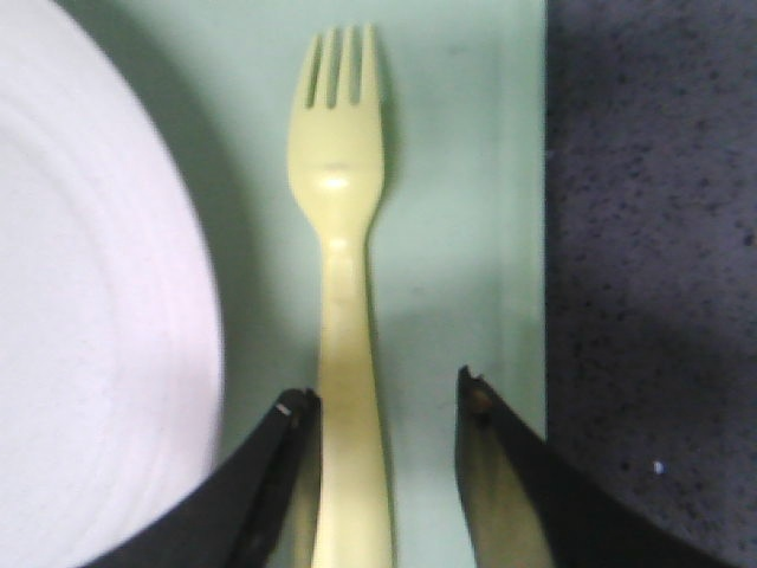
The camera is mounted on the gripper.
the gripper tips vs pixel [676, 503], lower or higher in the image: Higher.
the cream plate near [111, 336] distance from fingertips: 0.09 m.
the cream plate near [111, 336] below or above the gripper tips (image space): Above.
